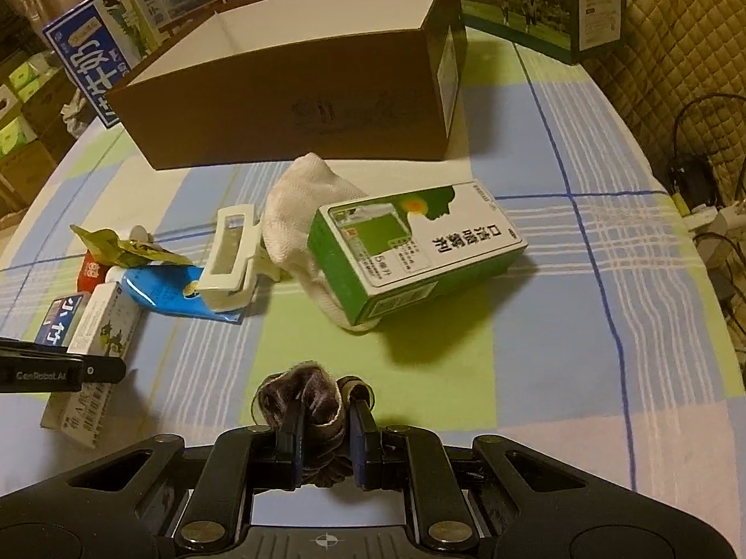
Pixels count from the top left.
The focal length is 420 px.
Panning which way, left or right, would be sensible if you want the white clip centred in the shot?
[a] right
[b] left
Answer: b
If you covered the right half of this photo with your hand, would most of the white clip still be visible?
[a] yes
[b] no
Answer: a
